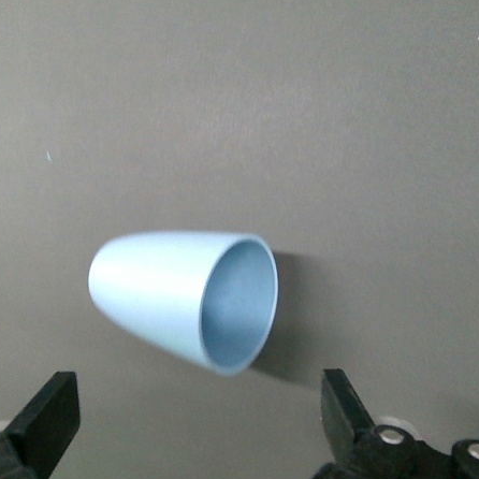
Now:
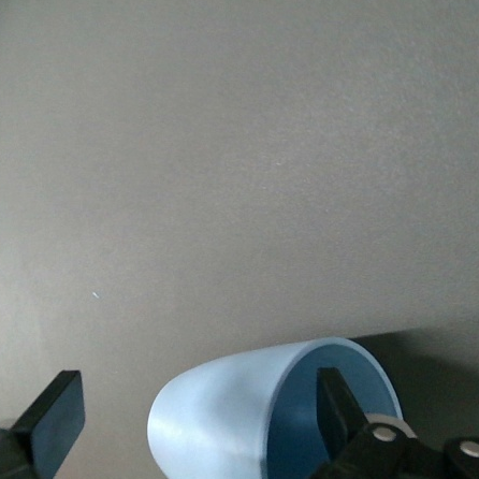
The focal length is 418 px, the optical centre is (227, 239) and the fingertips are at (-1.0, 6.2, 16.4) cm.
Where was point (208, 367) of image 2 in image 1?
[150, 239]
